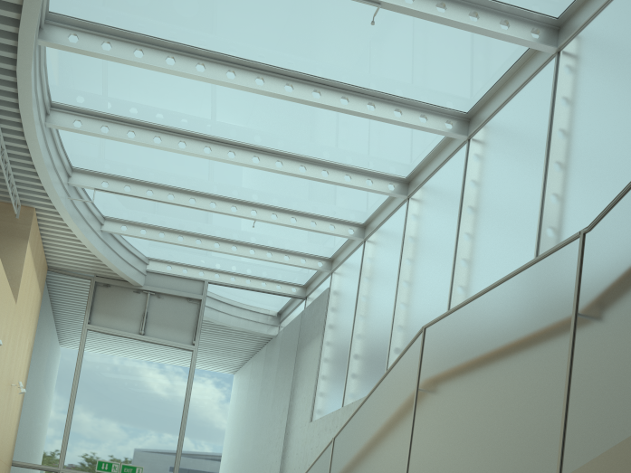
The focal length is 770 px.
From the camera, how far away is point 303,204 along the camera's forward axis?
11725 millimetres

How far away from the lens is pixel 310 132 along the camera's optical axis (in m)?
9.76

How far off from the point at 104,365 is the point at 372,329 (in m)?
5.59

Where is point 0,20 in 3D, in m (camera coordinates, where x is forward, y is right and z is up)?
(7.40, -2.69, 1.75)

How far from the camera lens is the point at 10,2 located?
710cm

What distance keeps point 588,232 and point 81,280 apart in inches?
483

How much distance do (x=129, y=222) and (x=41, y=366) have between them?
307cm

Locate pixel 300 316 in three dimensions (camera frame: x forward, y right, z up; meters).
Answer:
(15.12, -0.30, -1.53)

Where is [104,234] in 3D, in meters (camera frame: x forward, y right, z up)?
(13.00, -3.41, 0.00)

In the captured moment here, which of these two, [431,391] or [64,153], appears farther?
[64,153]

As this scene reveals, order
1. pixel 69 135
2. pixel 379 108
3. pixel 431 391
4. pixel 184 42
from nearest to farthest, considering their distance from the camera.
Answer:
pixel 431 391, pixel 184 42, pixel 379 108, pixel 69 135

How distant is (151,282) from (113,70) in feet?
20.5

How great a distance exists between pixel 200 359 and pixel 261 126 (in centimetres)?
591

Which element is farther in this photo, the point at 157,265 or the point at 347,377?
the point at 157,265

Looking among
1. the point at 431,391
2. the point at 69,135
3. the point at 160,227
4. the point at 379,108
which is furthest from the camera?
the point at 160,227

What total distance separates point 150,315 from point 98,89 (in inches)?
233

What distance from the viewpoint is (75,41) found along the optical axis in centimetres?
847

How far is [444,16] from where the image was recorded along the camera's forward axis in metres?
7.28

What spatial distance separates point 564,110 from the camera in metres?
7.12

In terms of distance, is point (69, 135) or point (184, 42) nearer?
point (184, 42)

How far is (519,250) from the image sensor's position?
7164 mm

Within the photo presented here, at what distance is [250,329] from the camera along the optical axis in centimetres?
1475

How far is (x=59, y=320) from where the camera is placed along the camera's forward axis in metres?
13.8
